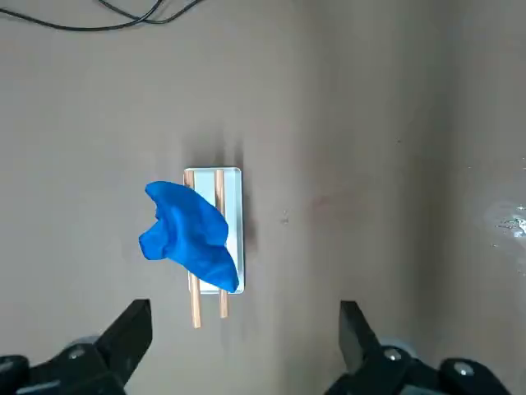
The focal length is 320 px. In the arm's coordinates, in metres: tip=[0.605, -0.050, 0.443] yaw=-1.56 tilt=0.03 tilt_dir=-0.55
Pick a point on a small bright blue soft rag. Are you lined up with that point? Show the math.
Small bright blue soft rag: pixel (189, 234)
Where the gripper would land: (260, 204)
Error right in the picture ~ -0.092 m
Error up in the picture ~ -0.020 m
Picture right, in the arm's axes = (cos(yaw), sin(yaw)) = (cos(-1.56), sin(-1.56)) = (0.011, -1.000)
Picture up, in the arm's axes = (-sin(yaw), cos(yaw)) = (1.000, 0.011)
Move = error right * picture right + error up * picture up = -0.092 * (0.011, -1.000) + (-0.020) * (1.000, 0.011) = (-0.021, 0.092) m
New position = tip + move = (0.605, -0.050) + (-0.021, 0.092) = (0.584, 0.042) m
Length of the move = sqrt((-0.021)**2 + 0.092**2) = 0.094 m
Lined up (within 0.02 m)? 0.094 >= 0.02, so no
